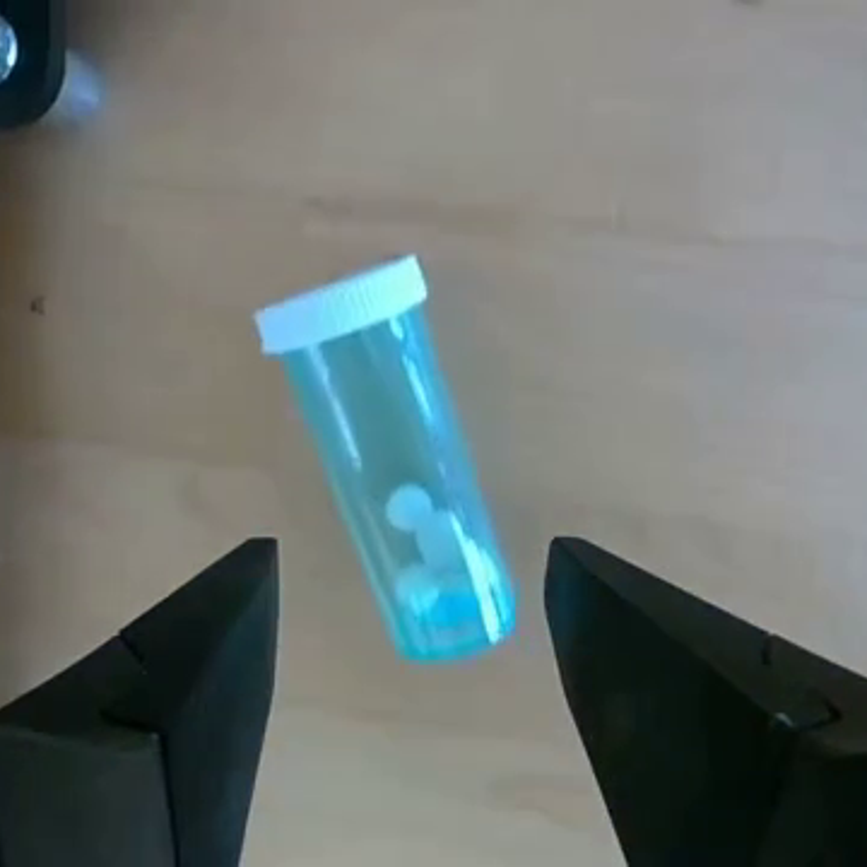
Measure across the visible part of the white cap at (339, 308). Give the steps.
True size: about 2.7 cm
Edge pixels: (261, 337), (422, 279)
Size in the image = sqrt((422 - 261)^2 + (337 - 279)^2) = 171 px
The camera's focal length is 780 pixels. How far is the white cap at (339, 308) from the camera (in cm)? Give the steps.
Depth = focal length * true size / size in the image = 780 * 2.7 / 171 = 12.3 cm
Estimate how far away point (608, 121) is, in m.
0.126
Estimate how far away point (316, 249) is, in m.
0.135
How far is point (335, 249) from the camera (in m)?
0.135
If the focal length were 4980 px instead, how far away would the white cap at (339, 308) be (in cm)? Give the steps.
Depth = focal length * true size / size in the image = 4980 * 2.7 / 171 = 78.6 cm
